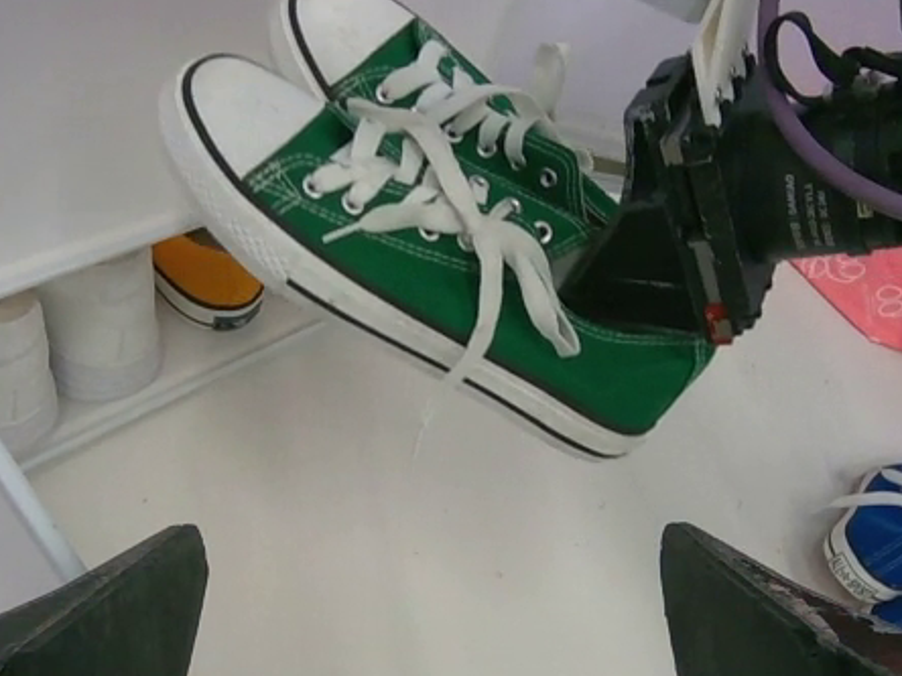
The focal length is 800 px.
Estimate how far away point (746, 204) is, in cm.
28.6
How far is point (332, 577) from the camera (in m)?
0.51
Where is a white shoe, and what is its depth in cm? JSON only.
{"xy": [104, 333], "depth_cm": 47.0}
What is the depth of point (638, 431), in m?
0.35
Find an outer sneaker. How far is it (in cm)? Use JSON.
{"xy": [348, 208], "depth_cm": 31.6}
